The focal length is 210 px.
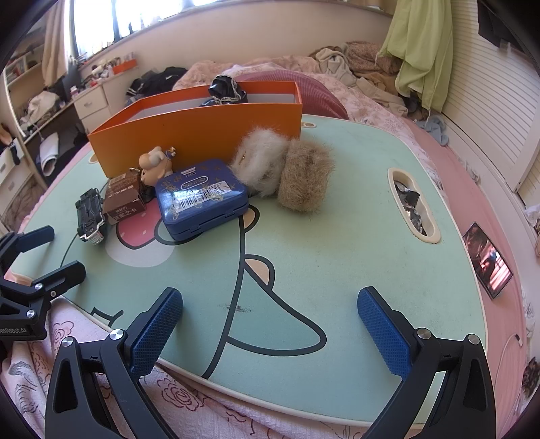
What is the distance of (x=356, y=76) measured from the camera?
818 mm

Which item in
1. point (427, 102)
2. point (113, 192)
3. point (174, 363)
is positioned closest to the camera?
point (174, 363)

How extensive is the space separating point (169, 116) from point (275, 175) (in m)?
0.108

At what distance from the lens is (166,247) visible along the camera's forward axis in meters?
0.138

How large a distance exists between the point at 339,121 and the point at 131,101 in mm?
1436

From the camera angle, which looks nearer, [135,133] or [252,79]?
[135,133]

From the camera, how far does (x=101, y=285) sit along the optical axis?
115mm

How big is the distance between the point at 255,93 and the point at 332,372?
297 mm

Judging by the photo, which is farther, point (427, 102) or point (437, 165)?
point (427, 102)

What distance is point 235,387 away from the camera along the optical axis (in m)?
0.082

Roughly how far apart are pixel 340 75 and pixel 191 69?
32.52 inches

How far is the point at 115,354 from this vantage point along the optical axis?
4.8 cm

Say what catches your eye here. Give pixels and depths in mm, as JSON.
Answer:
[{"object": "blue tin", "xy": [203, 198], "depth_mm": 139}]

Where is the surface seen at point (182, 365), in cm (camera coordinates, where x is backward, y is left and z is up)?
(-8.8, 4.7, -7.3)

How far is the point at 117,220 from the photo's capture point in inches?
5.90

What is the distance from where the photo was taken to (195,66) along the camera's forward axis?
86.6 cm

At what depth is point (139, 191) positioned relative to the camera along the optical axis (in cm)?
15.6

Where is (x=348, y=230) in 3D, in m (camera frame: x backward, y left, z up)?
(-0.146, -0.058, 0.000)
